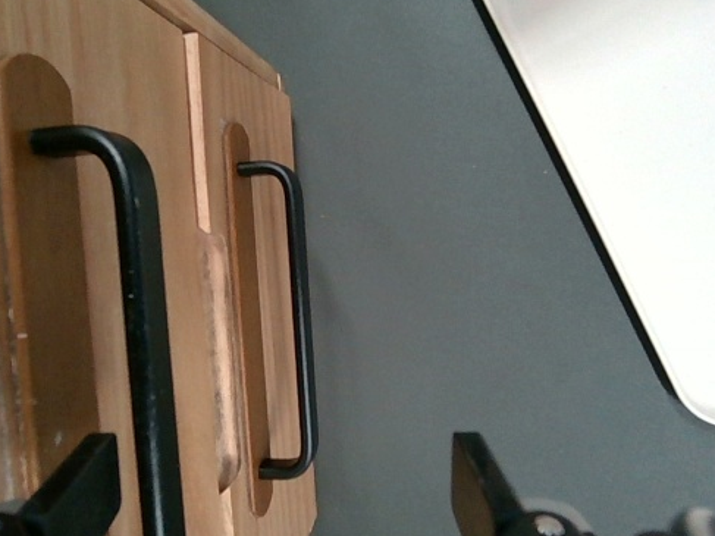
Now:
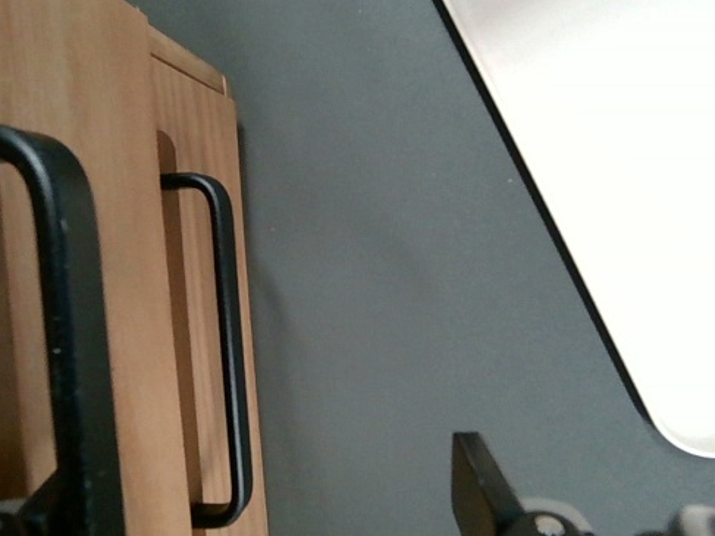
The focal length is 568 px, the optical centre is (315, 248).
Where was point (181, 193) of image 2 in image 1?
[254, 179]
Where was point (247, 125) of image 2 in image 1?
[299, 119]
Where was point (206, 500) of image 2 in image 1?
[273, 455]
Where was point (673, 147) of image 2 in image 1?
[698, 141]
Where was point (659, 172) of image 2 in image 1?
[685, 164]
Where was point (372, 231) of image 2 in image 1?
[415, 218]
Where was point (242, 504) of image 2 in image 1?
[310, 457]
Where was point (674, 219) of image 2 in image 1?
[699, 208]
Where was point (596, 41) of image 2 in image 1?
[628, 43]
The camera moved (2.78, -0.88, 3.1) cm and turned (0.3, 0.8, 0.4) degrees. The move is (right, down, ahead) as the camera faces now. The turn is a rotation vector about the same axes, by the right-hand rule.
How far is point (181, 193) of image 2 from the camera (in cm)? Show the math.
In image 1: (254, 179)
Lens distortion: small
Corrected for the turn = (254, 179) rotated by (-0.3, -0.8, -0.4) degrees = (246, 182)
Parallax in x = 246 - 181 = 65 px
Pixels from centre = 246 - 315 = -69 px
Depth = (focal length * move right - pixels from centre * move ahead) / parallax = (568 * 2.78 - (-69) * 3.1) / 65 = (1579.04 - (-213.9)) / 65 = 1792.94 / 65 = 27.6 cm
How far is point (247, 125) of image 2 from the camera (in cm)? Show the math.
In image 1: (299, 119)
Lens distortion: small
Corrected for the turn = (299, 119) rotated by (-0.3, -0.8, -0.4) degrees = (290, 122)
Parallax in x = 290 - 247 = 43 px
Pixels from centre = 290 - 315 = -25 px
Depth = (focal length * move right - pixels from centre * move ahead) / parallax = (568 * 2.78 - (-25) * 3.1) / 43 = (1579.04 - (-77.5)) / 43 = 1656.54 / 43 = 38.5 cm
